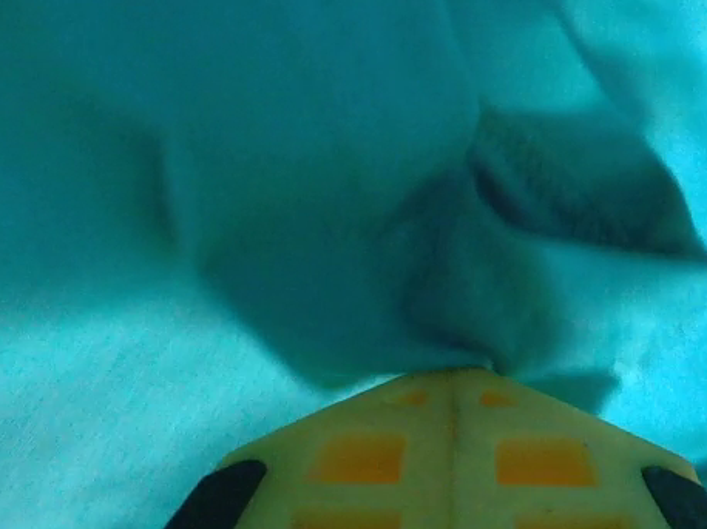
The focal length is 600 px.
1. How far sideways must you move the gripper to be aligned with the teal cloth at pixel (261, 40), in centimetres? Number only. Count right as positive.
-2.4
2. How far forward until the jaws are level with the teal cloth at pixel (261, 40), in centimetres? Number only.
0.5
